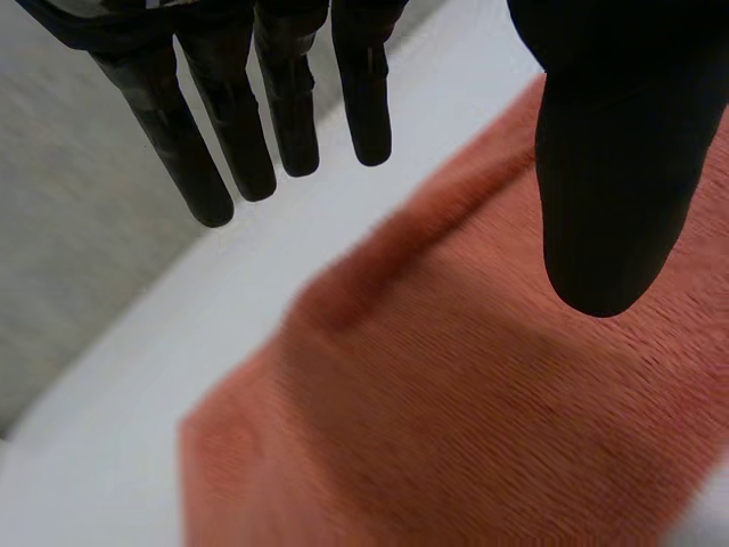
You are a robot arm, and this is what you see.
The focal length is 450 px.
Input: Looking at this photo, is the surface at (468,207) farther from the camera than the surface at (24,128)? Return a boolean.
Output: False
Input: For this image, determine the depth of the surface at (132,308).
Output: Along the camera's viewing axis, the surface at (132,308) is 53.9 centimeters out.
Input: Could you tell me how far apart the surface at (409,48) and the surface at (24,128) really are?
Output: A straight line from the surface at (409,48) to the surface at (24,128) would be 46.1 centimeters long.
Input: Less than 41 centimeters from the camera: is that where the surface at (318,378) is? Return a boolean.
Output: True
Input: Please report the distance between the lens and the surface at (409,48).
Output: The distance between the lens and the surface at (409,48) is 59.5 centimeters.
